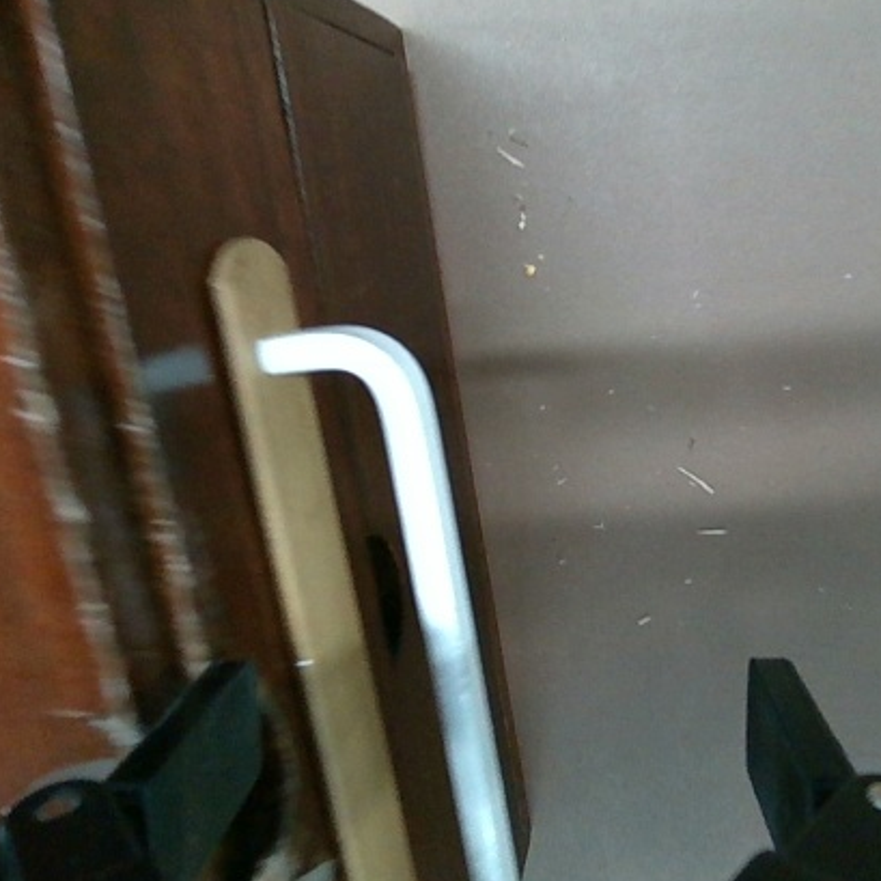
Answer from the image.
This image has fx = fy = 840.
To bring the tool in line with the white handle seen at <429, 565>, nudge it left.
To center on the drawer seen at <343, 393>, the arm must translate left.
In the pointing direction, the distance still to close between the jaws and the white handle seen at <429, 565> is 19mm.
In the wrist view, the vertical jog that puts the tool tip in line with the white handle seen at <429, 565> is 20mm up.
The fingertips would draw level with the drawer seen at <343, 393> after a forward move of 55mm.
